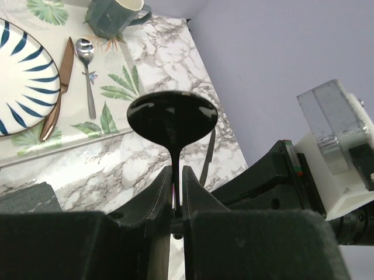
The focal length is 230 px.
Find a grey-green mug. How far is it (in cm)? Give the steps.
Location: (114, 14)
Endpoints: (85, 19), (148, 19)
Size in pixels = 148 - 85 = 63 px
True size: about 13.2 cm
Distance = focal length * true size / size in pixels = 230 * 13.2 / 63 = 48.2 cm
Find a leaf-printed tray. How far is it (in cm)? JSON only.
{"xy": [111, 87], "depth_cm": 48.8}
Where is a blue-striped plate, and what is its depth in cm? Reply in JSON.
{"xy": [23, 76], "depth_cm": 37.0}
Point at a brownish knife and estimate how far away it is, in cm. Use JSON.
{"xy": [67, 65], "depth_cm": 42.7}
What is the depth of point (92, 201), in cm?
40.7
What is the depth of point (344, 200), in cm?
13.3
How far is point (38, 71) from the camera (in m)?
0.386
